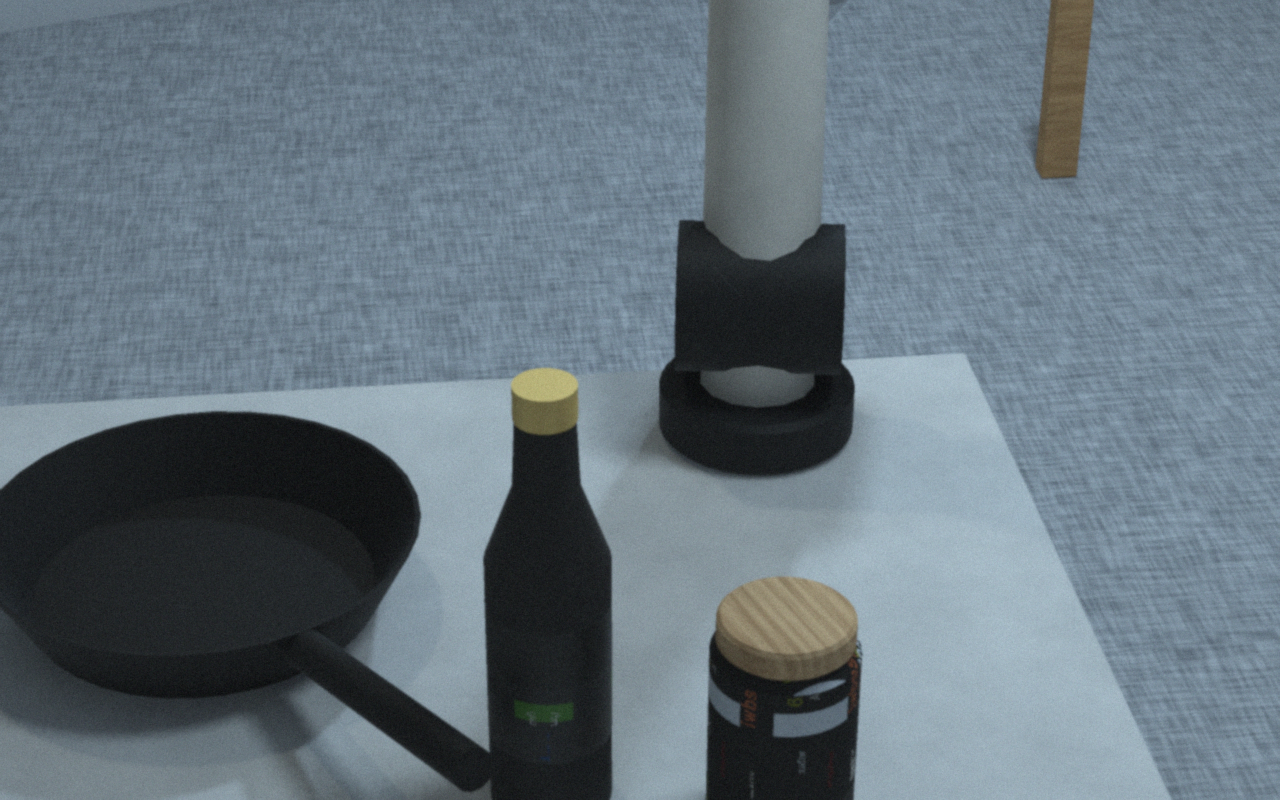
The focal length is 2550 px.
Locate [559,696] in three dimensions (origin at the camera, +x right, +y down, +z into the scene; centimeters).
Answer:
(-3.8, 13.9, 119.2)

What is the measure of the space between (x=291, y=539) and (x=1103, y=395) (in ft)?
6.122

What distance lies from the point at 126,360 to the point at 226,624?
1890 millimetres

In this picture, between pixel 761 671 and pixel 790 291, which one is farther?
pixel 790 291

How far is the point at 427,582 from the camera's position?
55.59 inches

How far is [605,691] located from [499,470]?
32.4cm

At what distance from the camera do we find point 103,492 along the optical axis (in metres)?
1.458

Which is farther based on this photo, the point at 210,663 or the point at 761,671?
the point at 210,663

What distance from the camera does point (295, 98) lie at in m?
3.905

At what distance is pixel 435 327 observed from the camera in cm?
328.2

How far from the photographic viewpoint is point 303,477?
1.472 metres

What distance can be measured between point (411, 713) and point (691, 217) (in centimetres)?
239.7

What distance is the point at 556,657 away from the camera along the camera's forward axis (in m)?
1.180

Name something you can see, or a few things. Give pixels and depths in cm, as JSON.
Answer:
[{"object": "pan", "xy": [220, 565], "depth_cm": 141.8}, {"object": "jar", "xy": [783, 693], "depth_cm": 115.7}]

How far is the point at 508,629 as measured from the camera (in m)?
1.179

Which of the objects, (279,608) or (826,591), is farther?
(279,608)

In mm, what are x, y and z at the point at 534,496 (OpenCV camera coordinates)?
(-48, 44, 1153)

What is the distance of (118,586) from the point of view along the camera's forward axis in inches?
55.13
